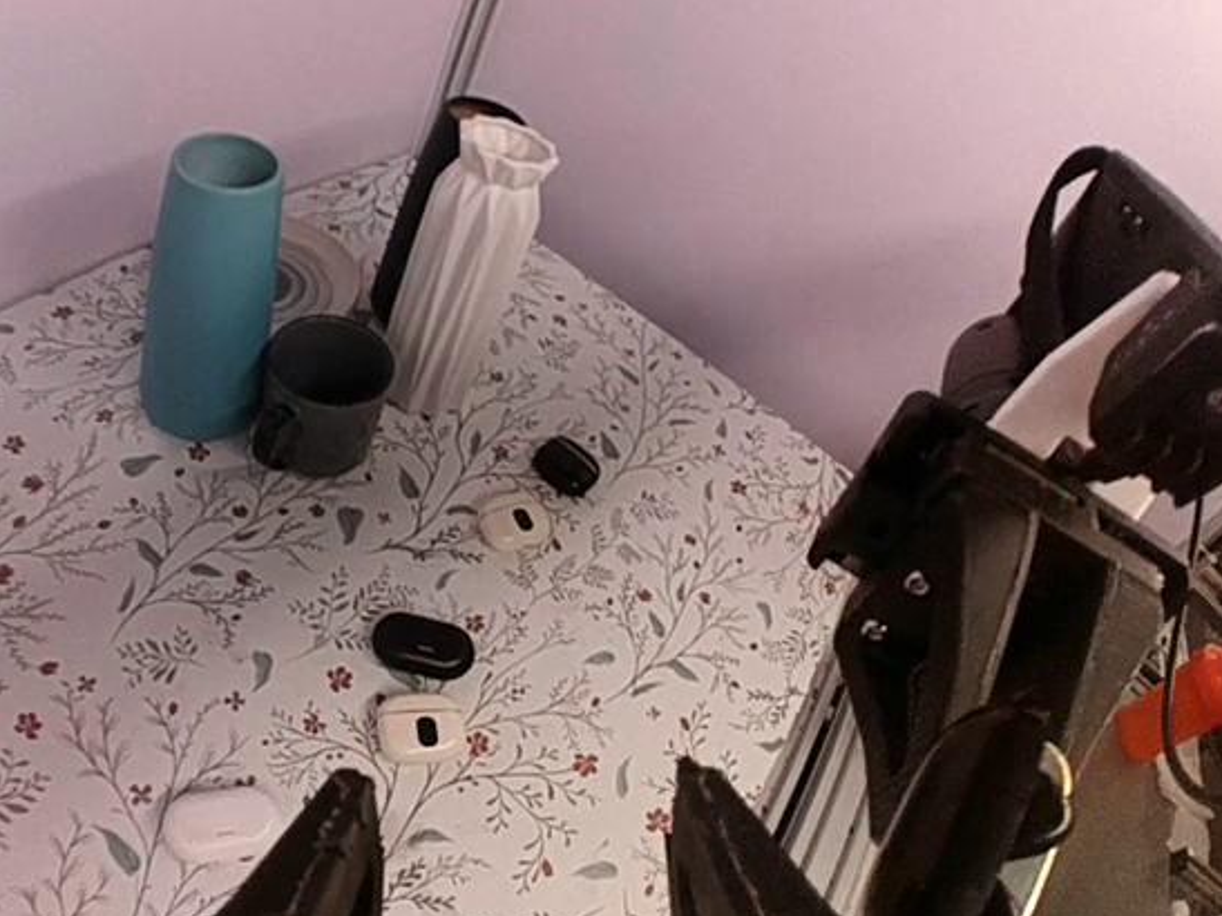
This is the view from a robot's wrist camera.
Based on real dimensions, which is larger, the black pod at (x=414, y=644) or the white vase at (x=483, y=208)? Answer: the white vase
Holding the camera still, in which sideways direction must the teal vase at (x=215, y=237) be moved to be centred in the image? Answer: right
To reach the black pod, which way would the teal vase at (x=215, y=237) need to slide across the image, right or left? Answer: right
In the displayed image, does the teal vase at (x=215, y=237) lie down or up relative to the black pod? Answer: up
Is the dark mug too wide relative to a 20 cm gripper opening? Answer: no
With the teal vase at (x=215, y=237) as the goal, is the required motion of the white vase at (x=483, y=208) to the left or to the right in the image? Answer: left
If the robot picked up the dark mug, which way would it have to carry it in the image to reach the white vase at (x=483, y=208), down or up? Answer: up
